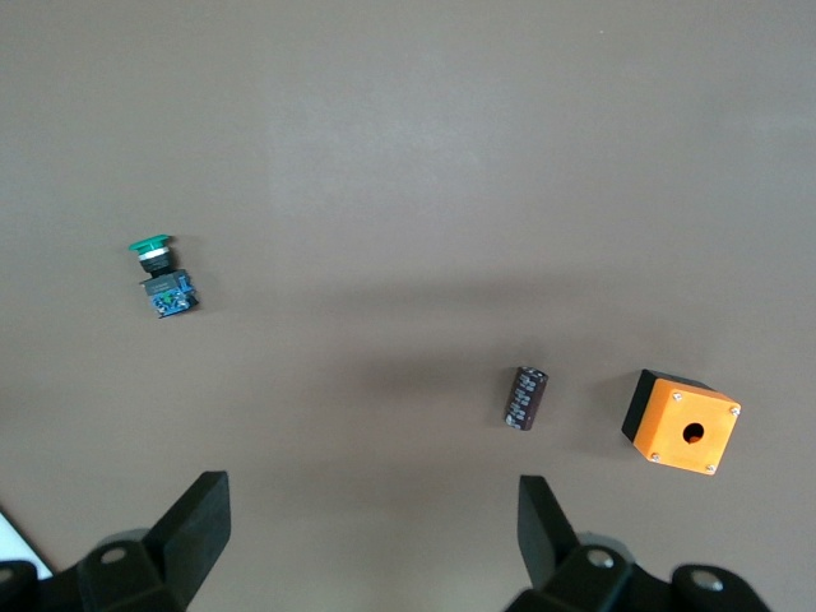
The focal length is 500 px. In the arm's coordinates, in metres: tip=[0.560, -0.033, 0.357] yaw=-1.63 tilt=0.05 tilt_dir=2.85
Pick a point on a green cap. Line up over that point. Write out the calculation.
Green cap: at (154, 242)
Going straight down, the gripper lands at: (401, 308)
Error right in the picture ≈ -0.240 m
Error up in the picture ≈ 0.072 m
Picture right, in the arm's axes = (cos(yaw), sin(yaw)) = (cos(-1.63), sin(-1.63)) = (-0.059, -0.998)
Picture up, in the arm's axes = (-sin(yaw), cos(yaw)) = (0.998, -0.059)
Move = error right × picture right + error up × picture up = -0.240 × (-0.059, -0.998) + 0.072 × (0.998, -0.059) = (0.086, 0.235) m
Target = tip + move = (0.560, -0.033) + (0.086, 0.235) = (0.646, 0.202) m
Length of the move = √(0.086² + 0.235²) = 0.250 m
Already lined up (within 0.02 m)? 0.250 ≥ 0.02, so no
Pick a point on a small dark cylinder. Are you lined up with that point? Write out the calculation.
Small dark cylinder: at (528, 388)
Going straight down, the gripper lands at: (401, 308)
Error right in the picture ≈ 0.131 m
Error up in the picture ≈ -0.081 m
Picture right, in the arm's axes = (cos(yaw), sin(yaw)) = (cos(-1.63), sin(-1.63)) = (-0.059, -0.998)
Picture up, in the arm's axes = (-sin(yaw), cos(yaw)) = (0.998, -0.059)
Move = error right × picture right + error up × picture up = 0.131 × (-0.059, -0.998) + (-0.081) × (0.998, -0.059) = (-0.089, -0.126) m
Target = tip + move = (0.560, -0.033) + (-0.089, -0.126) = (0.471, -0.159) m
Length of the move = √((-0.089)² + (-0.126)²) = 0.154 m
Lined up (within 0.02 m)? 0.154 ≥ 0.02, so no
